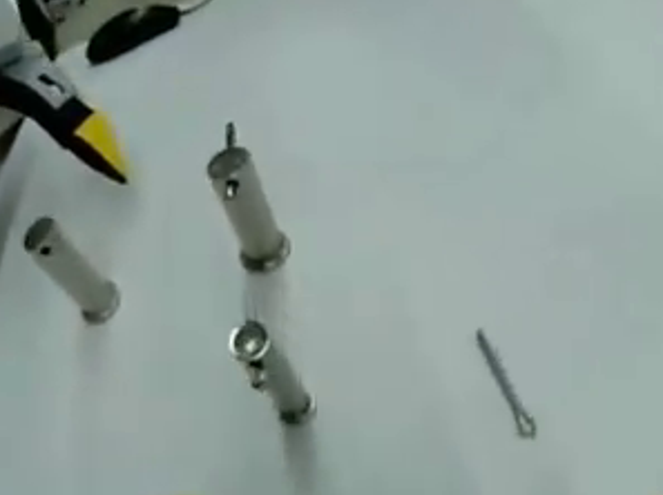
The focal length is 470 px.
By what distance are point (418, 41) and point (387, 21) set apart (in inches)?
1.97

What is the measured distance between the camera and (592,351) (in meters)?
0.185

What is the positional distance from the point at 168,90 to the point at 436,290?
0.956 ft

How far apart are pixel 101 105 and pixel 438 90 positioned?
293 mm

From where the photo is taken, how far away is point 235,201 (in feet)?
0.662

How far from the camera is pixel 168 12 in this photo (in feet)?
1.504

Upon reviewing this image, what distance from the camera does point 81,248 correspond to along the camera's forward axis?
0.274 metres

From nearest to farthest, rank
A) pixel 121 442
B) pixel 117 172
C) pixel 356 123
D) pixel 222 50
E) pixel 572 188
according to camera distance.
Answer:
pixel 121 442 < pixel 572 188 < pixel 117 172 < pixel 356 123 < pixel 222 50

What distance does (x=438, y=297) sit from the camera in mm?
214

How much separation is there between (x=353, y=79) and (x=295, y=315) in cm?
19.8

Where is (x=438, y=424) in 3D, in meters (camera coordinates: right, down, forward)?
(0.042, 0.071, 0.178)

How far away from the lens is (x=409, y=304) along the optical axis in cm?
21.5

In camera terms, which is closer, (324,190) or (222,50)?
(324,190)

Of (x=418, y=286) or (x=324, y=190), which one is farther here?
(x=324, y=190)

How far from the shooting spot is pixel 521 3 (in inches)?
15.95

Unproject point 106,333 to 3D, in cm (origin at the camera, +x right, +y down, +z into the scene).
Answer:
(-12.3, 4.2, 23.2)

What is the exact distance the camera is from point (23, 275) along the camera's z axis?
272 millimetres

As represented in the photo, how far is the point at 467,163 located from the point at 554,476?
178 millimetres

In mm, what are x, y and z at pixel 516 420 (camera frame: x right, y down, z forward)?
(74, 70, 173)

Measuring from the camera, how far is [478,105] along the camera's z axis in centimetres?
30.0

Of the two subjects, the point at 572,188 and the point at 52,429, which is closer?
the point at 52,429

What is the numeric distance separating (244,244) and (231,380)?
0.213 feet

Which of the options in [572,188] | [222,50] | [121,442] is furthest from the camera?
[222,50]
